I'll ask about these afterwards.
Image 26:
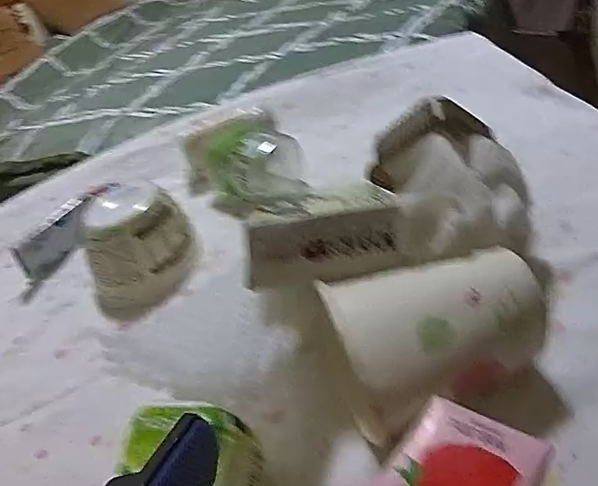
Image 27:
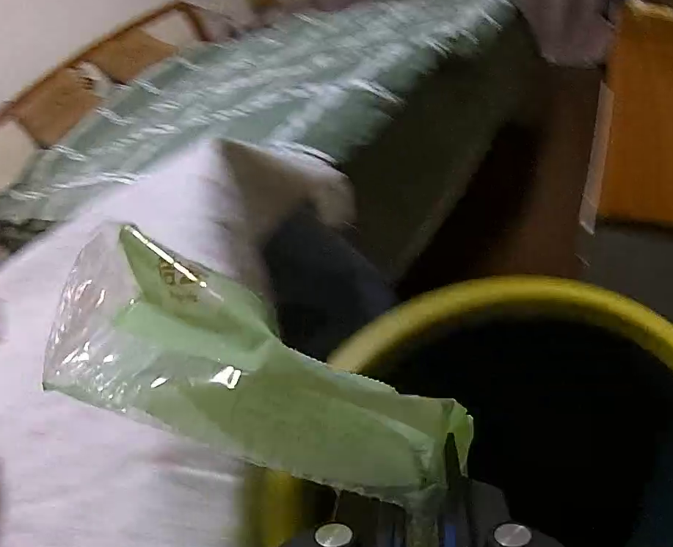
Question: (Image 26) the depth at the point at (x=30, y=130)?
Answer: 1.43 m

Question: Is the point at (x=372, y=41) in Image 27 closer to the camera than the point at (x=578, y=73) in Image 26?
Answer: yep

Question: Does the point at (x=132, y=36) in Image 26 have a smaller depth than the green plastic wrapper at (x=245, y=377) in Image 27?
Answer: nope

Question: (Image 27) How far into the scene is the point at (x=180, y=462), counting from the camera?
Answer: 0.18 m

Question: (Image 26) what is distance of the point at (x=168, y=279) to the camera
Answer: 0.34 m

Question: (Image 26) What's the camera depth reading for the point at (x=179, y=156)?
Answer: 0.48 m

